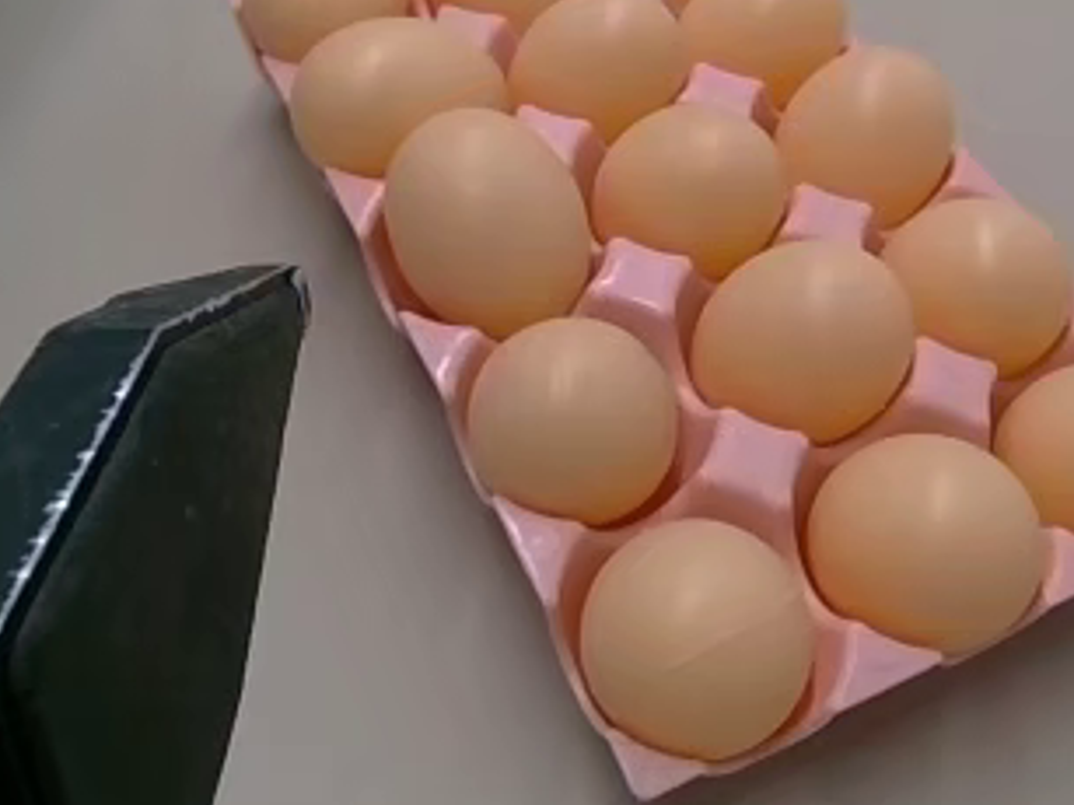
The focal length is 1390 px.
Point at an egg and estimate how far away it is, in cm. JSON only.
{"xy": [697, 635], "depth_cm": 21.5}
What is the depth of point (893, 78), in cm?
31.6
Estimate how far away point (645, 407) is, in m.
0.247
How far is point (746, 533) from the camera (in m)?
0.235
